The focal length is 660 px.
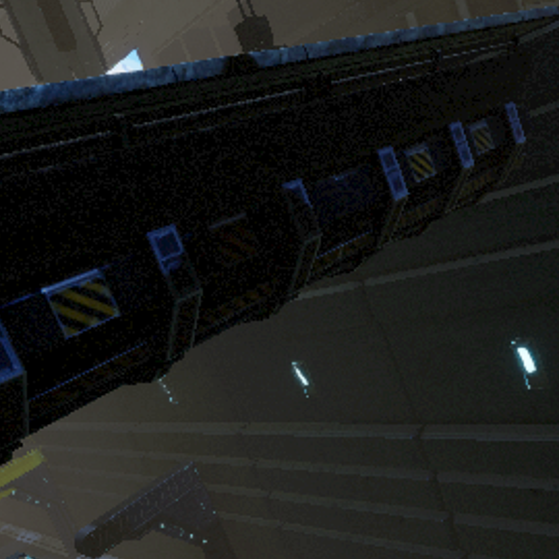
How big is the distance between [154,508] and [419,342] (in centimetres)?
1030

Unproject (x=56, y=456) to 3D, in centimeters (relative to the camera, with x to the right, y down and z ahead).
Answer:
(-870, 714, 2785)

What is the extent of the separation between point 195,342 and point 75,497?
82.0 feet

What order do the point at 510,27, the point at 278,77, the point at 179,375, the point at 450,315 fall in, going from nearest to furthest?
1. the point at 278,77
2. the point at 510,27
3. the point at 450,315
4. the point at 179,375

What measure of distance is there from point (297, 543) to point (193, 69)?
1518 centimetres

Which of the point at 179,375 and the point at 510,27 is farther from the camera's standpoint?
the point at 179,375

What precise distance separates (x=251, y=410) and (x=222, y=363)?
140 centimetres

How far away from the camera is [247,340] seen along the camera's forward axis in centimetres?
1553

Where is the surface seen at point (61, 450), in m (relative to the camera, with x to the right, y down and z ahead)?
(-8.38, 6.76, 27.32)

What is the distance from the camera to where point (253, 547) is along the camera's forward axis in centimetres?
1946

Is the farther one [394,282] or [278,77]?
[394,282]

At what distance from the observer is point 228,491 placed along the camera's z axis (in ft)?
61.9

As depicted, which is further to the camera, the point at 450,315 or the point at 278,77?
the point at 450,315

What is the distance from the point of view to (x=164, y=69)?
4405mm

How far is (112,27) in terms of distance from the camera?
1648 inches

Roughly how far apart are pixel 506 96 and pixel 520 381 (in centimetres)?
473

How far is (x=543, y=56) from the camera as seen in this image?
8.32m

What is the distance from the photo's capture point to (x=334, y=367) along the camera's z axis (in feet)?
45.7

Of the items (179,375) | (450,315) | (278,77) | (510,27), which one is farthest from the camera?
(179,375)

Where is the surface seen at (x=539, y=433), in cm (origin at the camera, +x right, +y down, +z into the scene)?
(437, 259, 1057)

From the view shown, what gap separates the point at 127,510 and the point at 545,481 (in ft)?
38.0

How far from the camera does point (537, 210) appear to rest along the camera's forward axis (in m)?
9.11

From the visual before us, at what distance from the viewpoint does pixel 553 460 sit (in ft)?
34.2
